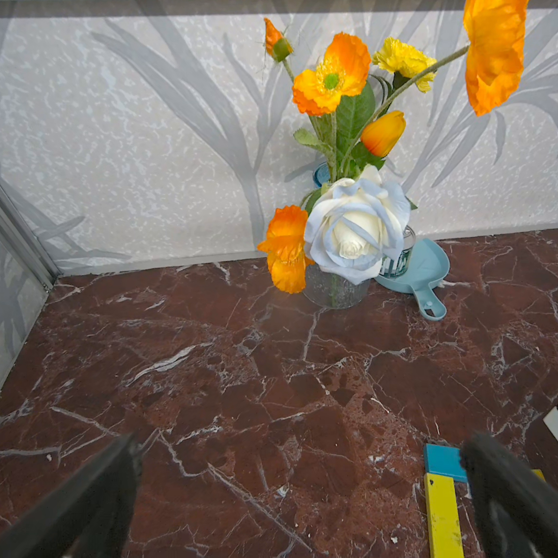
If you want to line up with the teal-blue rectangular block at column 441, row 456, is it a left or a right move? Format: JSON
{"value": "right"}
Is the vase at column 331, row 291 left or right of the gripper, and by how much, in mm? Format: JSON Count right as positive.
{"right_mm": 47}
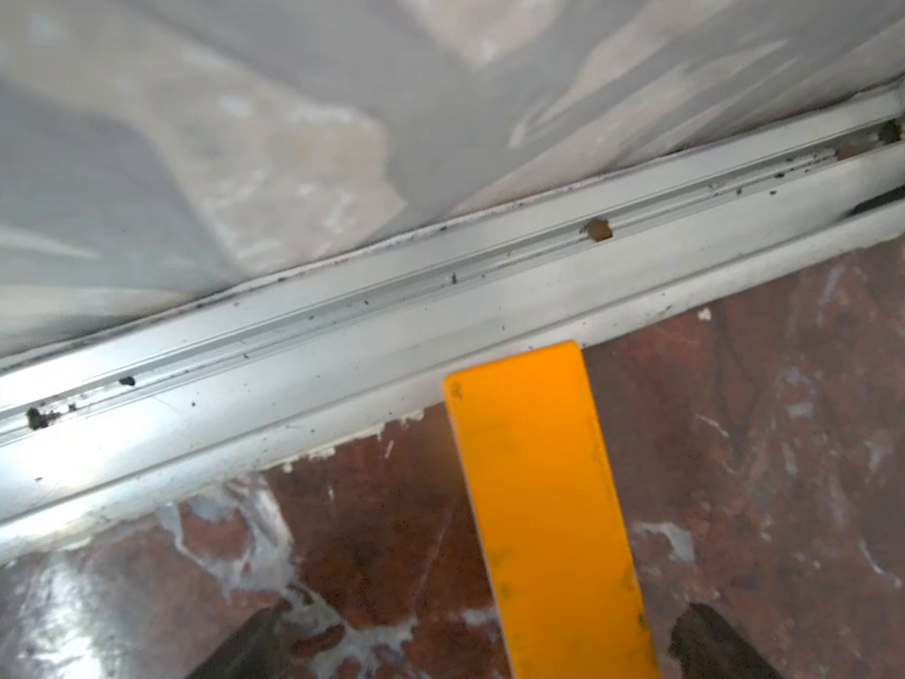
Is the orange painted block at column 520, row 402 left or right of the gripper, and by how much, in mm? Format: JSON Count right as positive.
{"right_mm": 7}
